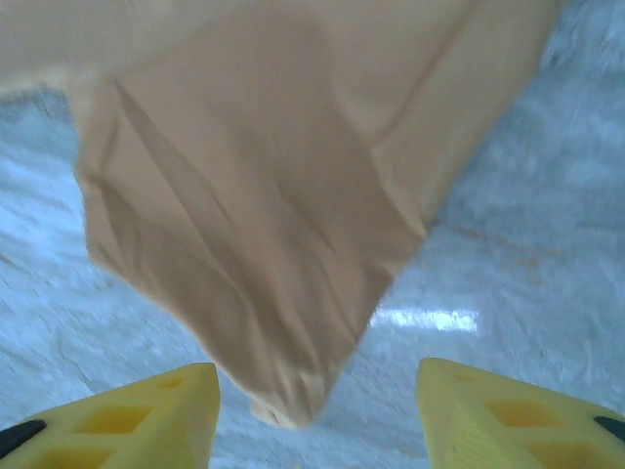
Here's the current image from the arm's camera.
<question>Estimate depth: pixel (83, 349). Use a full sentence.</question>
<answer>From the lens, pixel (83, 349) is about 19.3 centimeters away.</answer>
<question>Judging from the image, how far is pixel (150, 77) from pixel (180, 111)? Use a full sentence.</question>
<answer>The Euclidean distance from pixel (150, 77) to pixel (180, 111) measures 1.8 centimeters.</answer>
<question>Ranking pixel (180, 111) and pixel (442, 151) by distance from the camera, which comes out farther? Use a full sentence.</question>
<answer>Between pixel (180, 111) and pixel (442, 151), the object deeper in the scene is pixel (180, 111).</answer>
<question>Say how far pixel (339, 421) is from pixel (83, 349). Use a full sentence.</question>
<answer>Measured in 3D, the distance from pixel (339, 421) to pixel (83, 349) is 13.4 centimeters.</answer>
